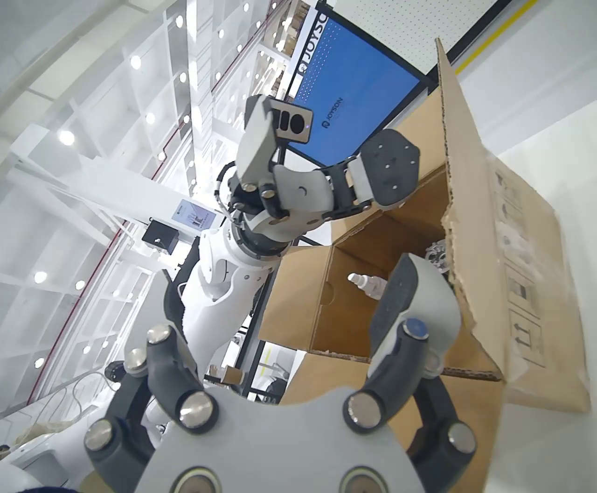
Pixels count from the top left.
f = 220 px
- Quick one: depth of the spot at column 343, row 86? Use inches. Tell me briefly.
- 81.6 inches from the camera.
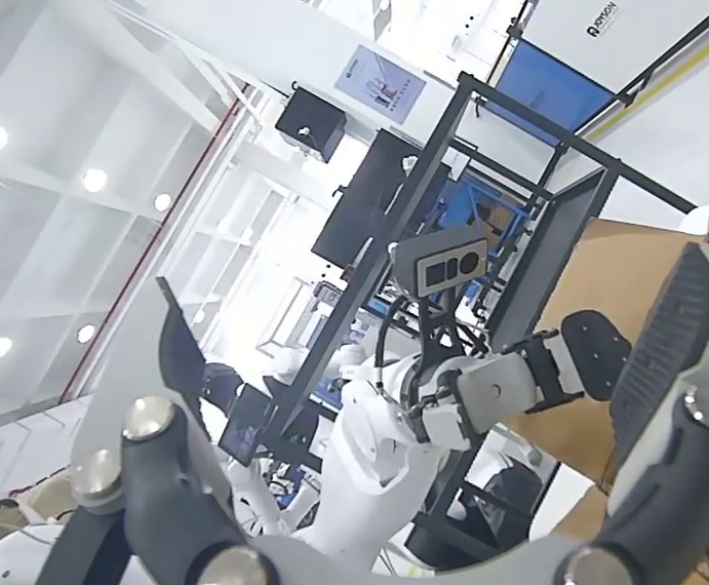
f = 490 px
- Quick one: depth of the spot at column 221, row 9? Use inches. Tell me briefly.
- 144.9 inches from the camera.
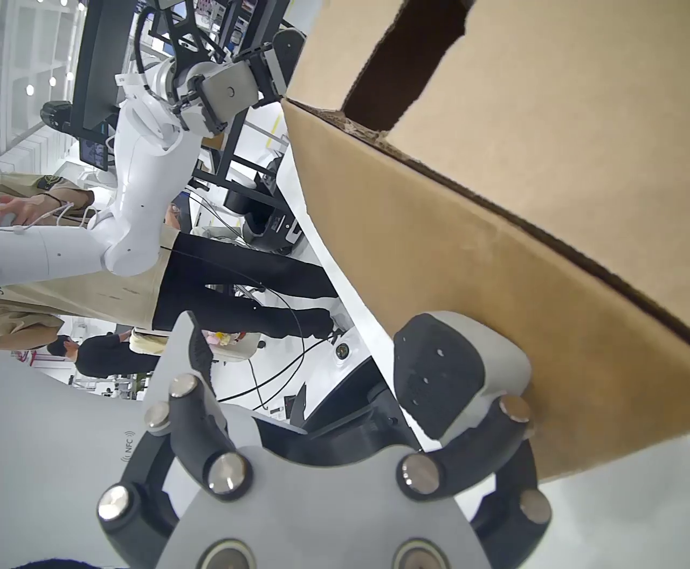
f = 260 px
- Quick one: depth of the spot at column 331, row 336? Use inches. Tell me briefly.
- 44.6 inches from the camera.
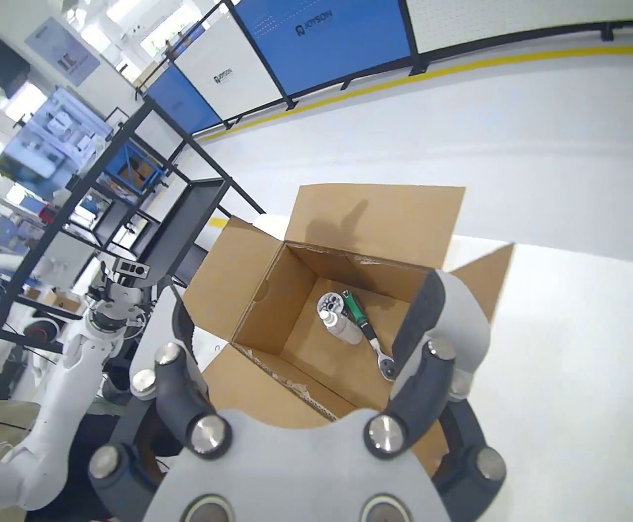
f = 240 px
- Quick one: depth of the spot at column 464, row 127? Use inches. Tell me briefly.
- 53.0 inches from the camera.
